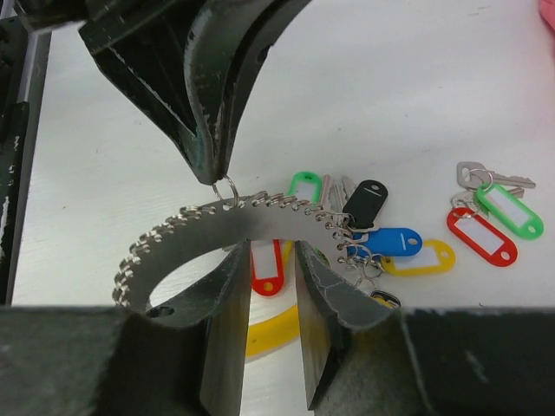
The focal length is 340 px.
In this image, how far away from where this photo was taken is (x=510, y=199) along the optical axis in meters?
0.235

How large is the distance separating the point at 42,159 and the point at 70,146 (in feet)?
0.085

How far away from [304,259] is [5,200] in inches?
11.31

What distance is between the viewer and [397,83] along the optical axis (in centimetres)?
30.2

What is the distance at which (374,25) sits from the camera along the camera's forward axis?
343 mm

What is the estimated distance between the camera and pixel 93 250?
251 mm

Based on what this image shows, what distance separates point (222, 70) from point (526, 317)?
109 millimetres

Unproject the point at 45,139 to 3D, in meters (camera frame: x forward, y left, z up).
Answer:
(0.312, 0.216, 0.065)

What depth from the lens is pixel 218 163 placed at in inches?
6.60

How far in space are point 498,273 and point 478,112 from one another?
13.9 centimetres

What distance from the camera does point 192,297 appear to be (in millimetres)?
85

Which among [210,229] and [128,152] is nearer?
[210,229]

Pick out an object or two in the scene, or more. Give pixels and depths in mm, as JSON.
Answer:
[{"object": "green tag", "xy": [509, 211], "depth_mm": 231}, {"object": "blue tag", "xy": [392, 242], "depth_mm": 223}, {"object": "red tag", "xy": [479, 237], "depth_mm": 226}]

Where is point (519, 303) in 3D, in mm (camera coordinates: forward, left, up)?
(205, -148, -58)

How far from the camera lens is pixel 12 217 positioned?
0.891 ft

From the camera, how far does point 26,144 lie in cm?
31.3

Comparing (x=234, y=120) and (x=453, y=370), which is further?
(x=234, y=120)
